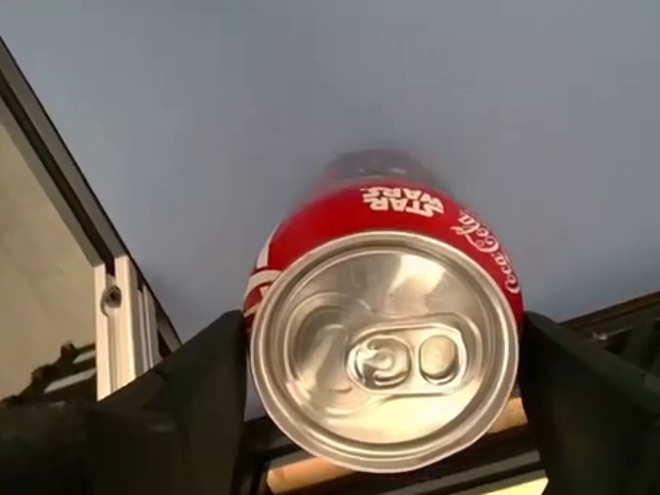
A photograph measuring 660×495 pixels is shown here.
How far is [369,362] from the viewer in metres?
0.090

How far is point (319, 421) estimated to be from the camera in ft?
0.305

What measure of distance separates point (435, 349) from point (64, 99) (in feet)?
0.561

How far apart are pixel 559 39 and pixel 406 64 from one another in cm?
5.1

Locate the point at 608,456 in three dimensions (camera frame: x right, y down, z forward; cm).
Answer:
(4.2, 3.1, 6.8)

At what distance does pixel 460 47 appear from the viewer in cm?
16.0

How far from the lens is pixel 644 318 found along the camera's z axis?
182 millimetres

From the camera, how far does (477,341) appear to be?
0.089 m

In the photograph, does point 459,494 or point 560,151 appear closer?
point 560,151

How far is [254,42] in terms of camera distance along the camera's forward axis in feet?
0.568

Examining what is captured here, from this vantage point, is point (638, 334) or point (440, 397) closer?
point (440, 397)

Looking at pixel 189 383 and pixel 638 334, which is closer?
pixel 189 383

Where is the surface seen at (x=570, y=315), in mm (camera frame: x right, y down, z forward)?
(99, 28, 189)

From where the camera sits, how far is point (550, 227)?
0.584ft

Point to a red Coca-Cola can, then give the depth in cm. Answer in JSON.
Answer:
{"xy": [383, 340], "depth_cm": 9.0}

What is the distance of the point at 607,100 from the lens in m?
0.161

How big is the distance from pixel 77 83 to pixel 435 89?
13.5 cm

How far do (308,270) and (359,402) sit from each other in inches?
1.12
